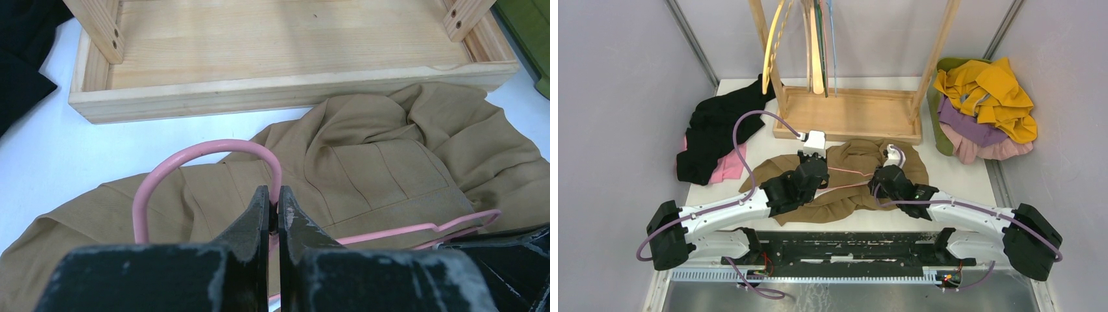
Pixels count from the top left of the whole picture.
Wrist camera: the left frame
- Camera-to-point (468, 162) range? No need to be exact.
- 0.34 meters
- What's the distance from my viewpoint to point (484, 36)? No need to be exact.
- 0.40 meters
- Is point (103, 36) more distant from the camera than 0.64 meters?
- Nope
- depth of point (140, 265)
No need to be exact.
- 0.03 meters
